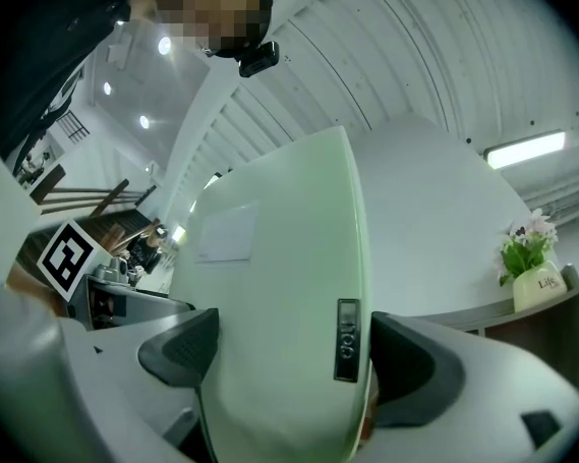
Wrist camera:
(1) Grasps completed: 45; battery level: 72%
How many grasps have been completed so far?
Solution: 45 grasps
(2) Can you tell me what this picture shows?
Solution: A pale green, smooth-sided object sits between the dark pads of a gripper, inside a bright room with a high white ceiling.
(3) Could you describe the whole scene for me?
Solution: A wide, tilted view looks up past a gripper with dark pads on either side of a large pale green object. Behind it are white walls, a ribbed ceiling with lights, and flowers in a light-coloured pot on the right. Part of a person with a blurred-out face appears at the top, and wooden railings are visible on the left.
(4) Could you figure out which of the surface at (354, 94) and the surface at (228, 157) is farther away? Answer in a sentence.
Solution: Of the surface at (354, 94) and the surface at (228, 157), the one with the larger depth is the surface at (228, 157).
(5) How distant is the small dark rectangular label at pixel (347, 341) from the surface at (241, 278)? Answer in a sentence.
Solution: The surface at (241, 278) and the small dark rectangular label at pixel (347, 341) are 8 cm apart.
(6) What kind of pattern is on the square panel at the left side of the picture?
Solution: It has a blocky black-and-white pattern, like a printed visual marker.
(7) Say whether the small dark rectangular label at pixel (347, 341) sits closer to the lens than the surface at (209, 121) does. True or false?
Solution: True.
